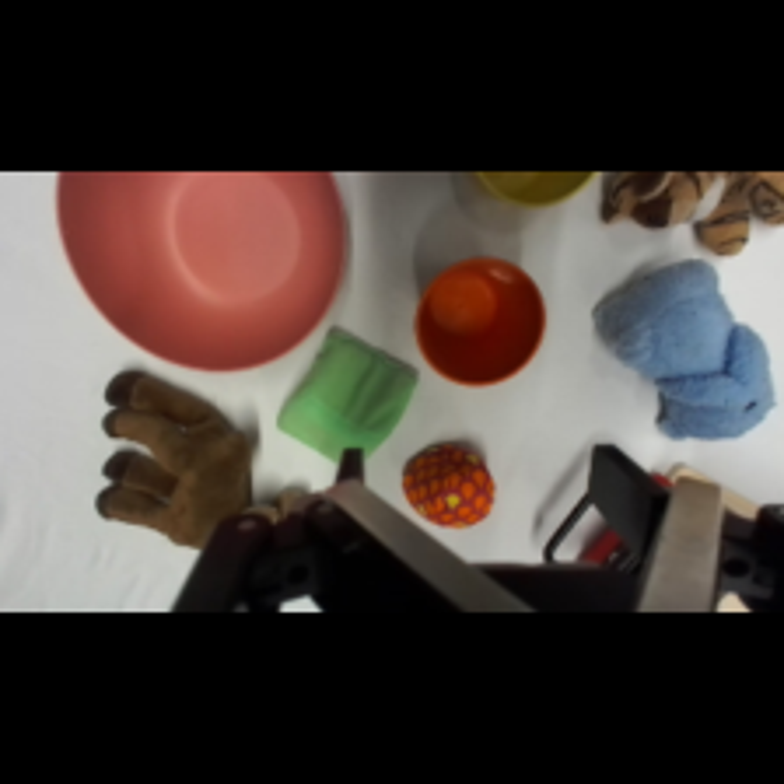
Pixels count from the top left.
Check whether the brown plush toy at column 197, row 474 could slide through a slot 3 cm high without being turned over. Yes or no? No.
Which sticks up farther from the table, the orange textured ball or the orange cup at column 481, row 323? orange cup
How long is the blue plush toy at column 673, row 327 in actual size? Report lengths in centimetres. 13.9
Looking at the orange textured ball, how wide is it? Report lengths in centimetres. 7.3
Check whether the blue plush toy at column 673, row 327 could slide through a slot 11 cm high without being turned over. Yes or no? Yes.
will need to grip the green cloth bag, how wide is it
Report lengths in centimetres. 7.4
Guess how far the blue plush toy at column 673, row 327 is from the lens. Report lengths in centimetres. 29.0
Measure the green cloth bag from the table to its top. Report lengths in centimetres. 5.0
